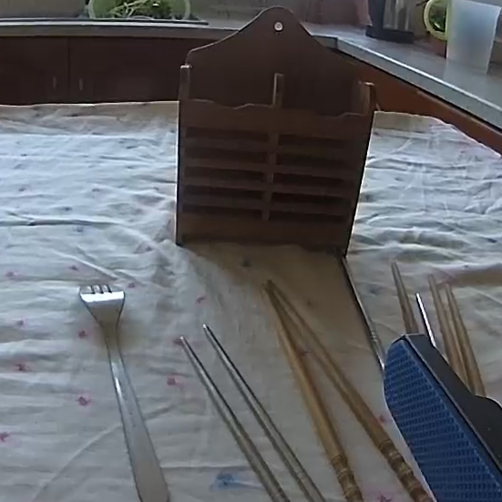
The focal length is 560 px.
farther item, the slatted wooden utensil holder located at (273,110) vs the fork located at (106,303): The slatted wooden utensil holder.
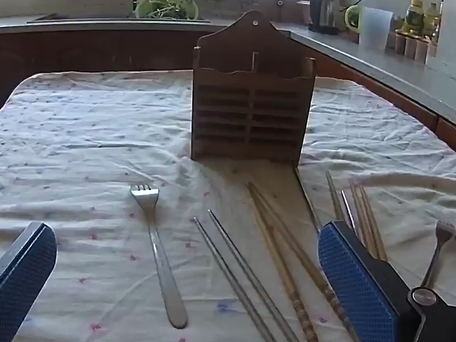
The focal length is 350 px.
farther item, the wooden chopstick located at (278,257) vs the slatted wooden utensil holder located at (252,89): The slatted wooden utensil holder.
